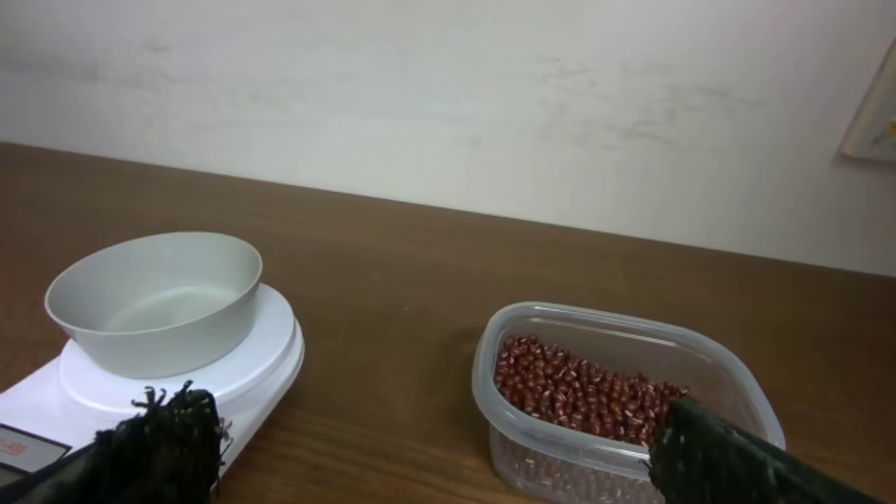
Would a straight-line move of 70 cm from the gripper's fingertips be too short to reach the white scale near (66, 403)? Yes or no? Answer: no
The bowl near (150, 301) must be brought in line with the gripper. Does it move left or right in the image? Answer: right
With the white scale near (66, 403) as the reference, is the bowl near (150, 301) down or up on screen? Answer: up
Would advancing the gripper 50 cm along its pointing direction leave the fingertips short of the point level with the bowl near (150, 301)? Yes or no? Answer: no
